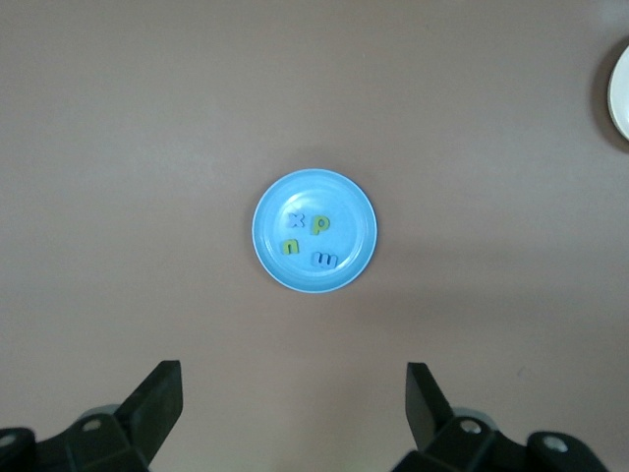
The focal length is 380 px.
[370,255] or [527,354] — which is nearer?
[370,255]

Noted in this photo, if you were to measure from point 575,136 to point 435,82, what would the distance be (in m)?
0.251

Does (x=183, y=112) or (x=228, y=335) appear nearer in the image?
(x=183, y=112)

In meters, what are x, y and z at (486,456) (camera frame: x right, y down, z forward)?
(0.042, 0.054, 0.094)

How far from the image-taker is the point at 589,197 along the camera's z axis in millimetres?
636

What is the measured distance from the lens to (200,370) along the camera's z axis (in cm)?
66.1

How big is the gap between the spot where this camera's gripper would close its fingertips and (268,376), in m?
0.534

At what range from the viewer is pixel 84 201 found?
2.058 feet

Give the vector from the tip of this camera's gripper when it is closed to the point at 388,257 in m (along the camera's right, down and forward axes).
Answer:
(0.130, -0.034, 0.479)

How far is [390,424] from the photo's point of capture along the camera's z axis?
2.215 ft

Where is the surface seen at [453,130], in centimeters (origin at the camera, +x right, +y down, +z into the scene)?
(22.3, -18.0, 62.3)

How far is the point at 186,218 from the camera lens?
0.633m

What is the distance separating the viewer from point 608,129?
2.050ft

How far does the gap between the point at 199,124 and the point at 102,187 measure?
192 millimetres

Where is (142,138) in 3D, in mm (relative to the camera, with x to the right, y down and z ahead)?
(-285, -166, 618)

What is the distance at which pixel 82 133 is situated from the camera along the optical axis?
0.615 metres

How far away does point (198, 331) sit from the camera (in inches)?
25.74

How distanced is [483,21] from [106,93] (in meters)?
0.616

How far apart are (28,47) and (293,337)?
2.076ft

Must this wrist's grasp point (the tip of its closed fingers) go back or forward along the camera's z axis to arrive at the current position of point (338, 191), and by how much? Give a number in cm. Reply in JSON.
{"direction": "forward", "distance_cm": 45.8}

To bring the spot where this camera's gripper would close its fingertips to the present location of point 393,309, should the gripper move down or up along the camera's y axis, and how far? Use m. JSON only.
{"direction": "down", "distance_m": 0.056}

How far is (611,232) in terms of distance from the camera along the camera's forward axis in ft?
2.111

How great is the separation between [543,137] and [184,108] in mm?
592

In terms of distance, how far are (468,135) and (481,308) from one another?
29.4 centimetres
